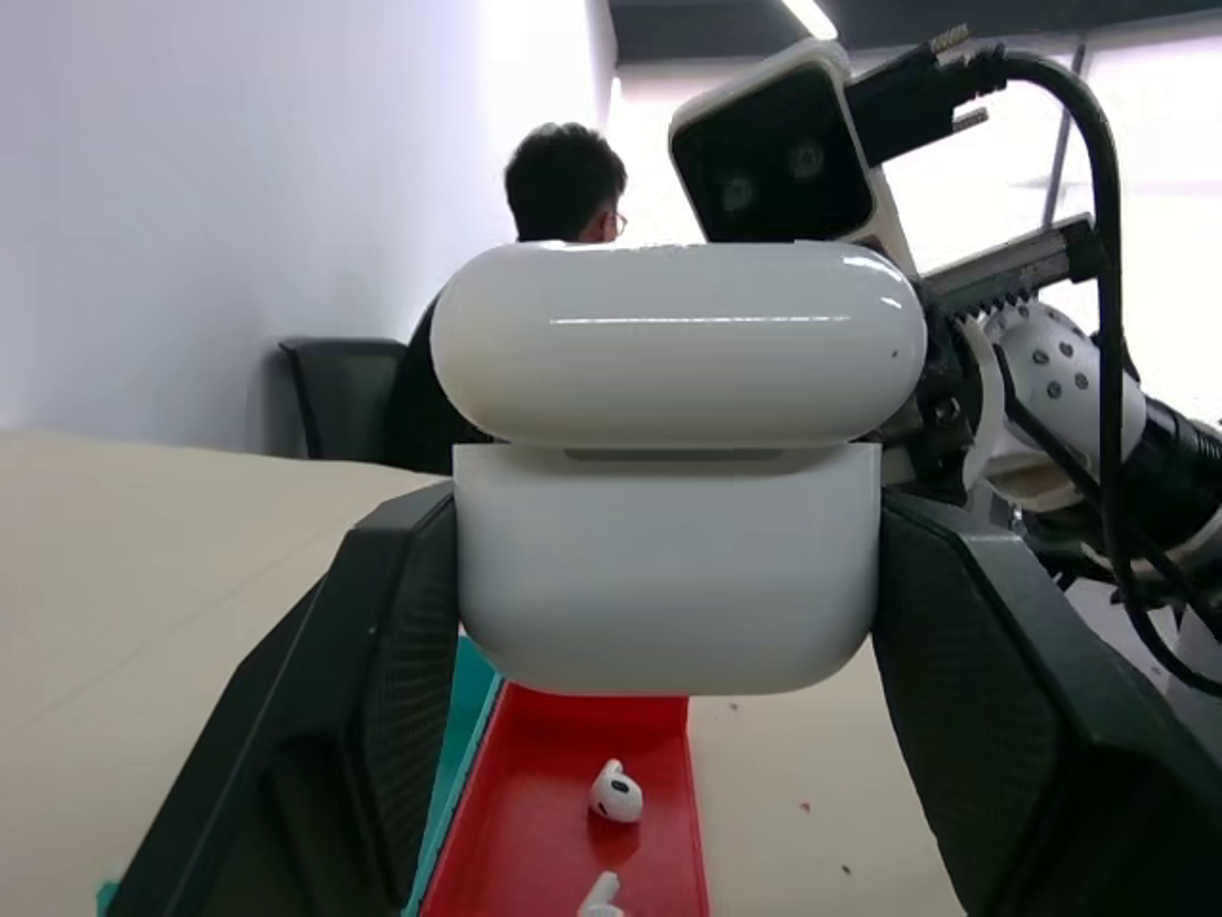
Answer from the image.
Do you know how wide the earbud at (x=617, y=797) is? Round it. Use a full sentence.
The real-world width of the earbud at (x=617, y=797) is close to 0.02 metres.
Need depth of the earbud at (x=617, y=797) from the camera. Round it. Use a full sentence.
The z-distance from the camera to the earbud at (x=617, y=797) is 0.28 metres.
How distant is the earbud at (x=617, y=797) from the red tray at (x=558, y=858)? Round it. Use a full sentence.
From the red tray at (x=558, y=858) to the earbud at (x=617, y=797) it is 0.03 metres.
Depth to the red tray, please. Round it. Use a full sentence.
The range from the camera to the red tray is 0.26 metres.
